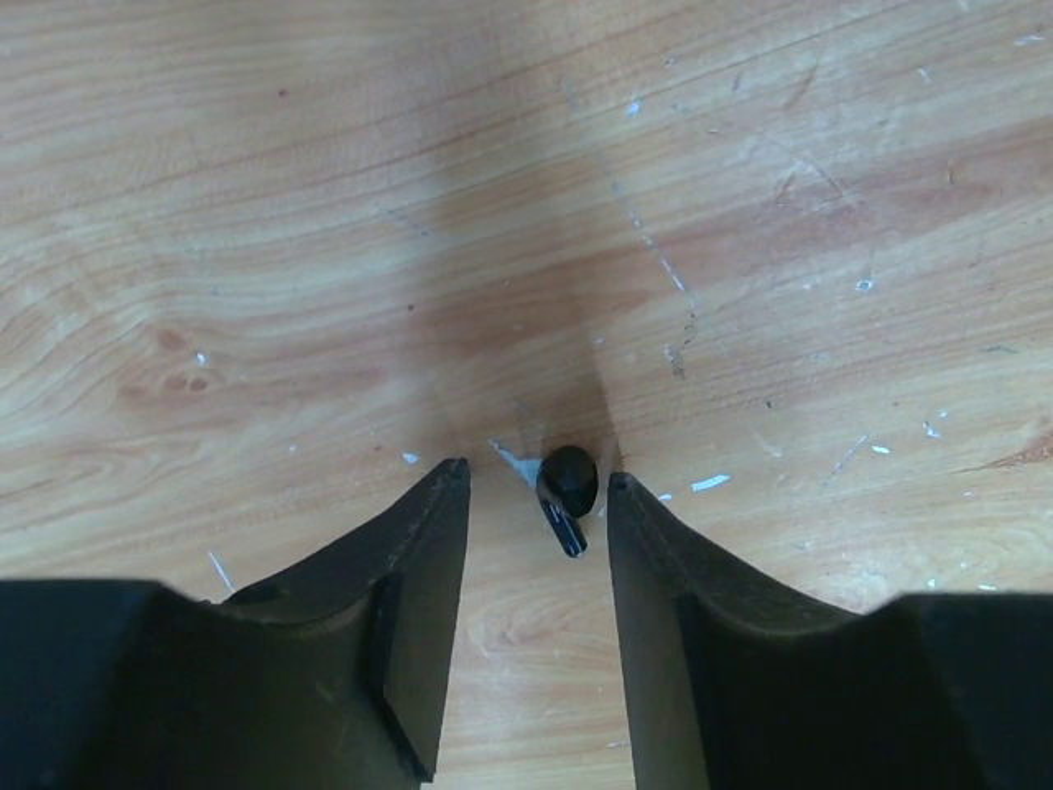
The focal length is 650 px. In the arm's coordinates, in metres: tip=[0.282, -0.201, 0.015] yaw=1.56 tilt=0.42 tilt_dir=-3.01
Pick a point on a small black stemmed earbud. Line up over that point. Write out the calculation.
Small black stemmed earbud: at (568, 478)
Where the gripper would land: (533, 480)
Offset right in the picture ≈ 0.008 m
Offset up in the picture ≈ 0.003 m
Picture right, in the arm's axes = (cos(yaw), sin(yaw)) = (cos(1.56), sin(1.56)) = (0.011, 1.000)
Picture up, in the arm's axes = (-sin(yaw), cos(yaw)) = (-1.000, 0.011)
Move = offset right × picture right + offset up × picture up = 0.008 × (0.011, 1.000) + 0.003 × (-1.000, 0.011) = (-0.003, 0.008) m
Target = tip + move = (0.282, -0.201) + (-0.003, 0.008) = (0.279, -0.193) m
Length of the move = √((-0.003)² + 0.008²) = 0.009 m
Lined up already (within 0.02 m)? 0.009 < 0.02, so yes
